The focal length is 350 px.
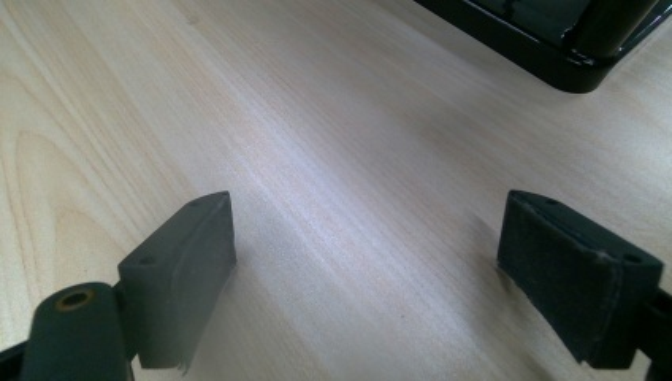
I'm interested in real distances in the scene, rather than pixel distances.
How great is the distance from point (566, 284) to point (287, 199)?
78mm

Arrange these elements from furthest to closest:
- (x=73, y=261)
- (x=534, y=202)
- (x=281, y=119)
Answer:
1. (x=281, y=119)
2. (x=73, y=261)
3. (x=534, y=202)

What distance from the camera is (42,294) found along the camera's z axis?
0.324 feet

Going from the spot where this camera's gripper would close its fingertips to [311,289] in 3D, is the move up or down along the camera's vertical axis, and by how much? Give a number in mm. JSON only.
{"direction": "down", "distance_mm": 22}

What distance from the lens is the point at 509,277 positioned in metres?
0.10

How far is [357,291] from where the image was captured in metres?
0.10

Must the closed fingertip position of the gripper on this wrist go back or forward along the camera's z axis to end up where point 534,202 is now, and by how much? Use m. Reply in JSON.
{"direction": "back", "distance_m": 0.034}

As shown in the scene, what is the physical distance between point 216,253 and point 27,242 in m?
0.07

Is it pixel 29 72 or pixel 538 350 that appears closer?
pixel 538 350

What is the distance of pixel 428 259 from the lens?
0.335 feet

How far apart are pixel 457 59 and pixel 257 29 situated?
88 millimetres

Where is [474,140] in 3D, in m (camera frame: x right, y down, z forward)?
(0.050, -0.018, 0.123)

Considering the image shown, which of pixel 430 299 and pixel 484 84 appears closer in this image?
pixel 430 299

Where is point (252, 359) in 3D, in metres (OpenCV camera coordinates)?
(-0.022, 0.044, 0.090)

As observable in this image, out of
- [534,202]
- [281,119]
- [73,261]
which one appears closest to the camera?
[534,202]

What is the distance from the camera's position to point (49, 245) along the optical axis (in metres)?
0.11

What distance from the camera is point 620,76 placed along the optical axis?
0.14 m

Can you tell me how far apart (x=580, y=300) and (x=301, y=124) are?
0.10m

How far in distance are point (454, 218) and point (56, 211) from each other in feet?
0.42

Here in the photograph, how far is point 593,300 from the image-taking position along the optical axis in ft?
0.20

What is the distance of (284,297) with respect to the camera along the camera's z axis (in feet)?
0.32

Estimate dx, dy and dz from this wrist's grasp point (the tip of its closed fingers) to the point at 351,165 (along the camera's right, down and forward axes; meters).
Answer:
(-0.003, -0.015, 0.006)

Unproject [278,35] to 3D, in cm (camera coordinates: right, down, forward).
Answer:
(-2.5, -6.8, 15.2)

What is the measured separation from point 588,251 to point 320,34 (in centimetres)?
13.1

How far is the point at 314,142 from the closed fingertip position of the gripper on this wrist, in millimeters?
31

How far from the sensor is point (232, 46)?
149mm

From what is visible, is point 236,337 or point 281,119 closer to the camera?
point 236,337
